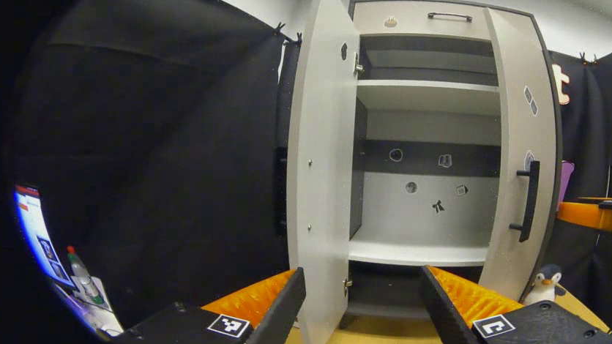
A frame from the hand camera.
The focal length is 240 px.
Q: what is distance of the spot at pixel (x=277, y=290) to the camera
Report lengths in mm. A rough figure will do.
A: 126mm.
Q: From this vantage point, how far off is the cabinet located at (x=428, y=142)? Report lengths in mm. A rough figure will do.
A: 648mm.
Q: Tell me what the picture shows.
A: A two-finger gripper with orange pads and printed markers faces an open, empty light-coloured cabinet with stickers on it, with a small penguin figure to the right and black curtains around.
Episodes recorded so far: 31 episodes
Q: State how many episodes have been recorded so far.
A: 31 episodes
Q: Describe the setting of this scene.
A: It is an indoor area enclosed by black cloth curtains, with a yellowish surface at the bottom.
